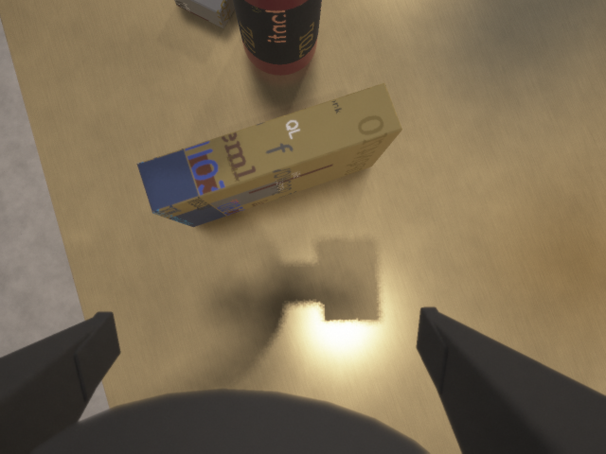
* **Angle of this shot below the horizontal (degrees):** 84
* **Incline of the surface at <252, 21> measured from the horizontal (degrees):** 90
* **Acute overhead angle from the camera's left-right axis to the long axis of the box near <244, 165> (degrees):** 19
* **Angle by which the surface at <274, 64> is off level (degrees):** 89
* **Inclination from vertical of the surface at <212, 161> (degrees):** 90
